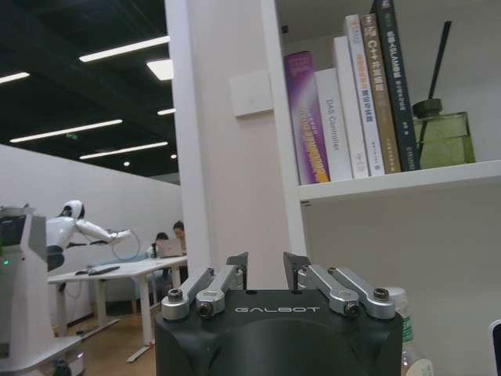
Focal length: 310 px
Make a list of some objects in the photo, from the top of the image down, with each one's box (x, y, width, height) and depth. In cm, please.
1. black book: [371, 0, 49, 171], 41.4 cm
2. brown book: [361, 14, 40, 160], 42.8 cm
3. white book: [344, 15, 41, 160], 43.5 cm
4. white book: [333, 37, 36, 142], 43.2 cm
5. purple book: [285, 52, 45, 133], 44.7 cm
6. white book: [315, 68, 37, 113], 43.6 cm
7. green glass diffuser bottle: [413, 99, 62, 69], 45.6 cm
8. white humanoid robot: [46, 200, 85, 71], 246.0 cm
9. laptop: [156, 238, 30, 20], 413.5 cm
10. white table: [48, 256, 139, 106], 290.3 cm

